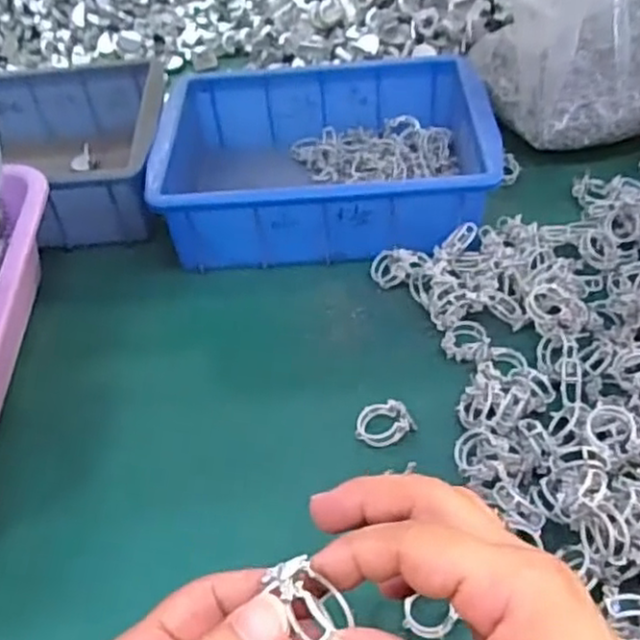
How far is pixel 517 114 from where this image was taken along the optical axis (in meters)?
0.556

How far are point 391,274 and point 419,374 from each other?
0.082m

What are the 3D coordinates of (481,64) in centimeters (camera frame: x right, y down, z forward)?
(14.3, -22.5, 60.3)

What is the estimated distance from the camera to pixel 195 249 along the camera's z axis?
485 mm

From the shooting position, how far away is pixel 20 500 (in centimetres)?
39.3

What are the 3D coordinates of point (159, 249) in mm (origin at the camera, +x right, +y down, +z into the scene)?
(-127, -56, 540)

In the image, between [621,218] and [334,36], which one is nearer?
[621,218]

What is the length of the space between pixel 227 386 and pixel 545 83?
0.340m

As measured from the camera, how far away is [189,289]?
1.677 feet

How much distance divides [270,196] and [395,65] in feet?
0.603

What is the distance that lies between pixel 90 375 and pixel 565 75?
420 millimetres

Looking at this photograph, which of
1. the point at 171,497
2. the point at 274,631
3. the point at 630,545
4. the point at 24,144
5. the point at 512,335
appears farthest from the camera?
the point at 24,144

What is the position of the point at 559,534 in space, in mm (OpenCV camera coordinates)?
(120, 108, 343)

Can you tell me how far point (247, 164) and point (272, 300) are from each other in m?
0.152

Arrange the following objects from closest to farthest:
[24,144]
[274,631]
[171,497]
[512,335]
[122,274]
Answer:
1. [274,631]
2. [171,497]
3. [512,335]
4. [122,274]
5. [24,144]

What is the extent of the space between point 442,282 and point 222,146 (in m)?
0.257

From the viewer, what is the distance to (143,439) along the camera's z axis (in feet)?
1.370

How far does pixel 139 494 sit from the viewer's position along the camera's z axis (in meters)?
0.393

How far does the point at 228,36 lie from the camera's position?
73.6cm

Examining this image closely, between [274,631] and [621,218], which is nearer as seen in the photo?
[274,631]

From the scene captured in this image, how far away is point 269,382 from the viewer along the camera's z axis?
440mm

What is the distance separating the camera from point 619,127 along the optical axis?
0.529 m

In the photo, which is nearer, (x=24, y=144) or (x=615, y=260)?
(x=615, y=260)
